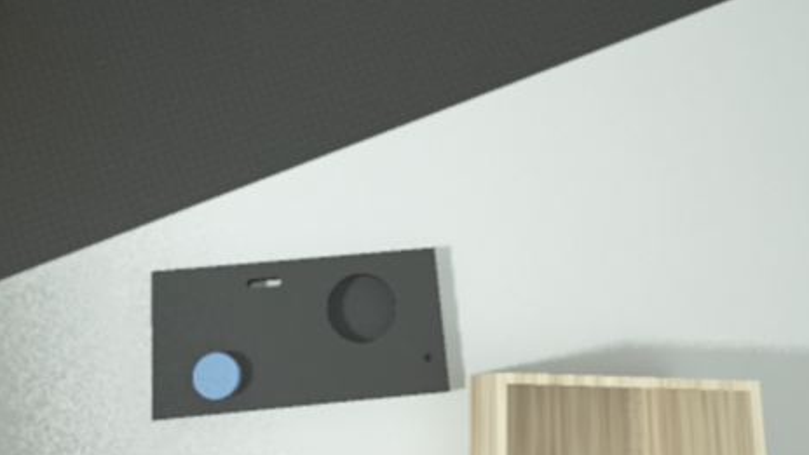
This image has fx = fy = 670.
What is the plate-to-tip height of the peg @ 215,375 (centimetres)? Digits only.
0.8

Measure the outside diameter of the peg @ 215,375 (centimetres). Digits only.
2.4

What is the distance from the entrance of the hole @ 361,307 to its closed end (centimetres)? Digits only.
1.1

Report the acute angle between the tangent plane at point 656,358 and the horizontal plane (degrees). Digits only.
0

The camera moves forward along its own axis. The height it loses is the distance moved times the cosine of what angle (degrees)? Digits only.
13

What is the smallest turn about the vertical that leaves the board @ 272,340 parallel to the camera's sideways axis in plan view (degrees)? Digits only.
5

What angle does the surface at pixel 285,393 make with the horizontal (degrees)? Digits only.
0

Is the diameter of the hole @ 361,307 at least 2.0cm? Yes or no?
yes

